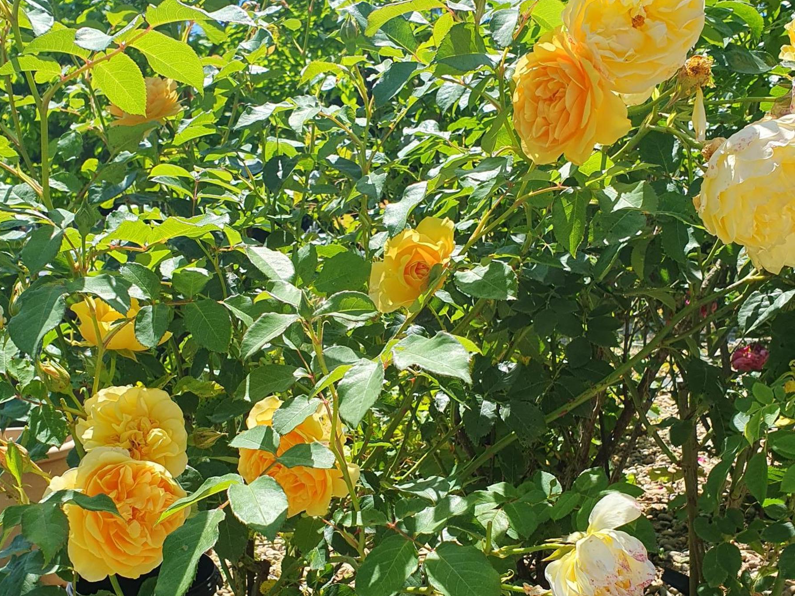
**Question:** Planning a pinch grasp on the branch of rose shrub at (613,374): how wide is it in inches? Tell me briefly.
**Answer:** 0.4 in

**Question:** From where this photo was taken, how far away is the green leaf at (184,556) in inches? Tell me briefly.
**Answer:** Estimated at 34.5 in.

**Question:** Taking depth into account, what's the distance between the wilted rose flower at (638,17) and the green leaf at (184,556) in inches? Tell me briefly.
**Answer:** Estimated: 19.5 in.

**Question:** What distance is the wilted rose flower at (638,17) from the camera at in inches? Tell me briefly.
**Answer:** 34.8 in from the camera.

